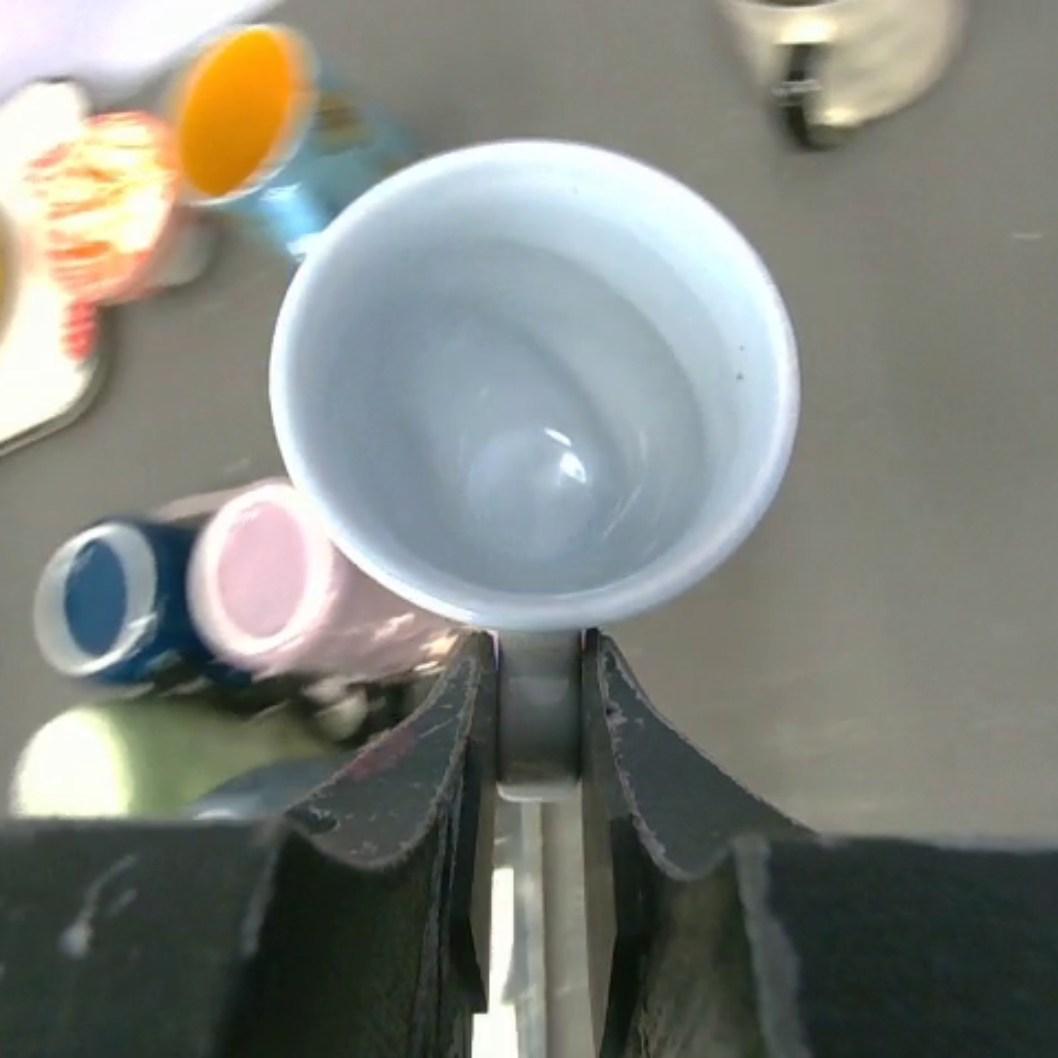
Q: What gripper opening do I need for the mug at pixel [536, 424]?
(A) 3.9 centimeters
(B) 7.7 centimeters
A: (B) 7.7 centimeters
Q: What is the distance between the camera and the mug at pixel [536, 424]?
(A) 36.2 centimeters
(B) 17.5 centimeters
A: (B) 17.5 centimeters
